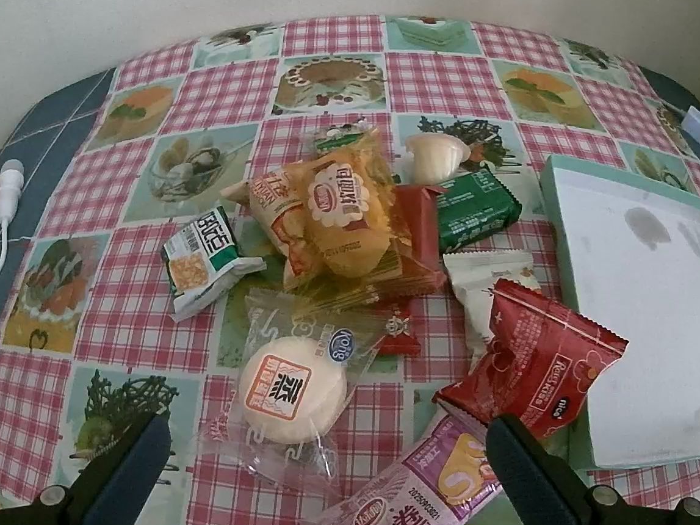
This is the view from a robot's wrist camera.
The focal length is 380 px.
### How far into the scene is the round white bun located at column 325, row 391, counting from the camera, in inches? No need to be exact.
around 7 in

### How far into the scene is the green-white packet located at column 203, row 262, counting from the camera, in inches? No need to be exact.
around 9 in

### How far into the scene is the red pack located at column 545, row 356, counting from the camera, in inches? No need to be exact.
around 6 in

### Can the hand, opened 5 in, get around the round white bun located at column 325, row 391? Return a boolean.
true

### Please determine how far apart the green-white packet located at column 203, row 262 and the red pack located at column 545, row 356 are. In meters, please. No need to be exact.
around 0.20 m

